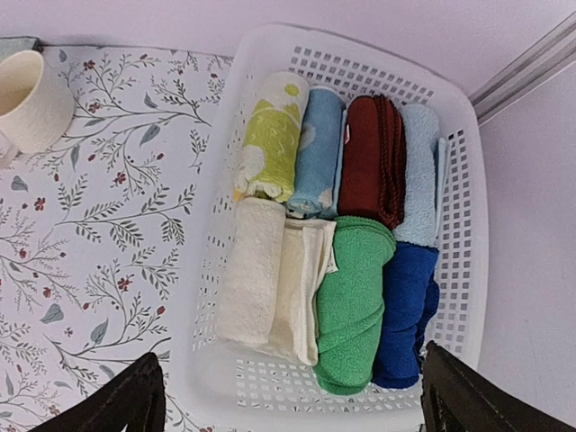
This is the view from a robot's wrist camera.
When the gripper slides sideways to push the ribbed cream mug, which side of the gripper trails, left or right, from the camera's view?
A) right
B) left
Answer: A
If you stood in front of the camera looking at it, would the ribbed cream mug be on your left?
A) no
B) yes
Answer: A
